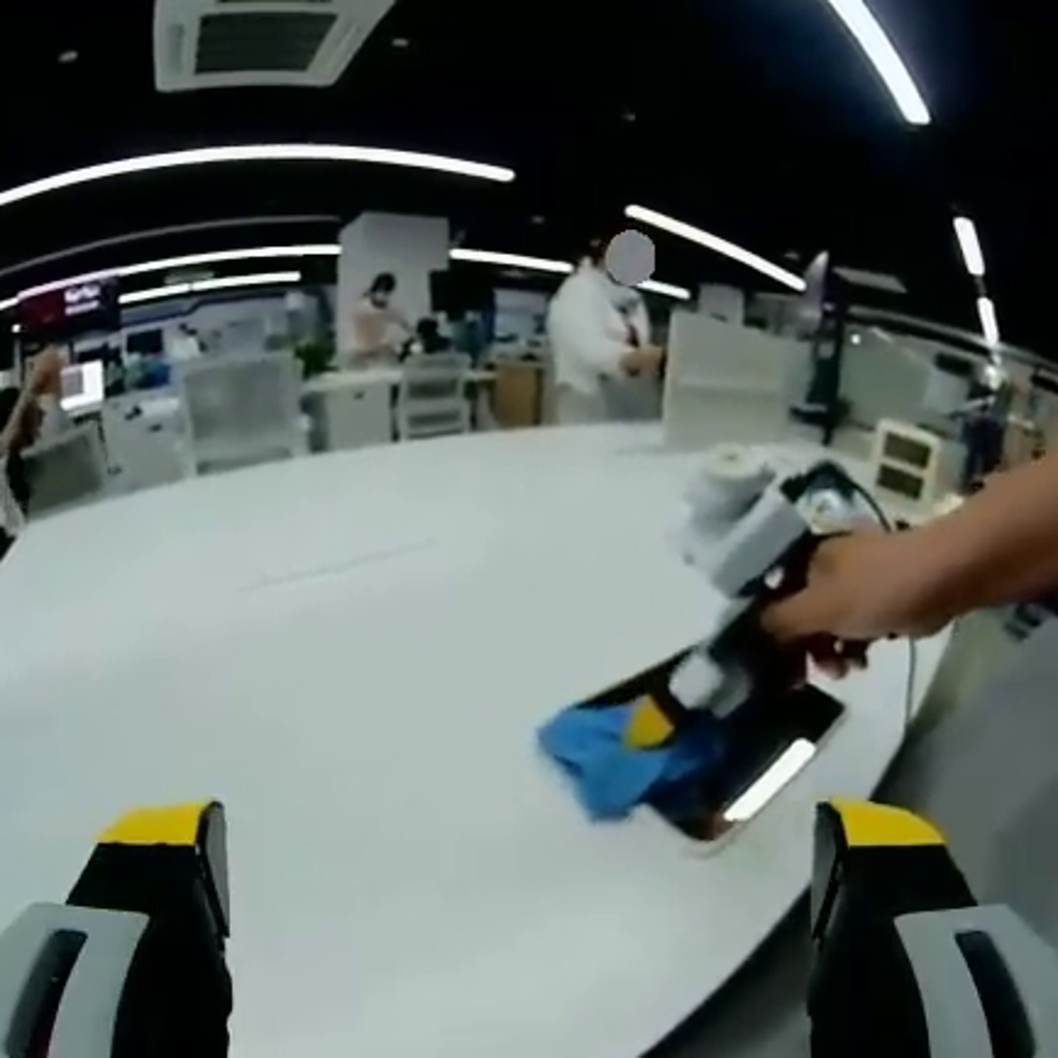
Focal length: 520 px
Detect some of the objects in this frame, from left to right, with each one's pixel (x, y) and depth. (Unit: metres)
- computer monitor: [81, 384], 1.973 m
- computer monitor: [150, 343], 4.160 m
- gray office chair: [238, 411], 1.694 m
- green potted plant: [316, 355], 3.175 m
- gray office chair: [433, 401], 3.268 m
- computer monitor: [458, 291], 3.906 m
- blue cloth: [612, 778], 0.319 m
- white tape roll: [729, 477], 0.260 m
- black tray: [763, 729], 0.374 m

